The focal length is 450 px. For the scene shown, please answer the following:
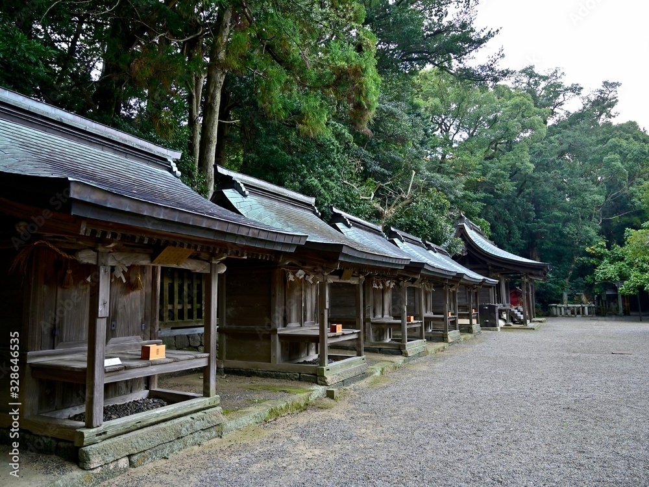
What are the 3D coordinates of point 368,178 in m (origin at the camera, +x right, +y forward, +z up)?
(1.95, 19.69, 2.86)

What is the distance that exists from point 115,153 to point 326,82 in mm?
8184

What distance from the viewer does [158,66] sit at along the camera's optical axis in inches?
384

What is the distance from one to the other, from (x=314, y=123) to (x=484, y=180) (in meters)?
25.2

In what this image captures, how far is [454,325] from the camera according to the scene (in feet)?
57.2

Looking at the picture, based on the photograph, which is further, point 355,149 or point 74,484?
point 355,149

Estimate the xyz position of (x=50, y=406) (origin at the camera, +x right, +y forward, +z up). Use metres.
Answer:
(-2.84, 4.67, -1.70)

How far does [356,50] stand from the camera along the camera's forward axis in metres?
14.5

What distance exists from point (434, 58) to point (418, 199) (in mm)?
6830

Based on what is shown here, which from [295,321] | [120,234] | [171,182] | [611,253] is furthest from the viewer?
[611,253]

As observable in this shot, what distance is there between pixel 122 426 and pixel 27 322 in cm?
145

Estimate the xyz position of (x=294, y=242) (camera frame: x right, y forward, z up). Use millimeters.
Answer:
(-407, 6191, 13)

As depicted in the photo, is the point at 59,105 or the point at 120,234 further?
the point at 59,105

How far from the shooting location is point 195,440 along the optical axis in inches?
191

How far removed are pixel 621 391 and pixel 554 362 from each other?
358 centimetres

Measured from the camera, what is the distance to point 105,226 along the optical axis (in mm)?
4004

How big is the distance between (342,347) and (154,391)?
734cm

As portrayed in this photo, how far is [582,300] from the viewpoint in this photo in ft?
108

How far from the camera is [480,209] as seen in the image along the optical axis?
31.2 meters

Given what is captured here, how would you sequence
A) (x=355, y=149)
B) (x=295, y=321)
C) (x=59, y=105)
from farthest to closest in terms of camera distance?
(x=355, y=149)
(x=59, y=105)
(x=295, y=321)

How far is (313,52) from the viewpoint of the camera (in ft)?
41.3

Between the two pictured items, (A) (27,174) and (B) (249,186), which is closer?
(A) (27,174)

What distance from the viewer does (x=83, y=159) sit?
198 inches
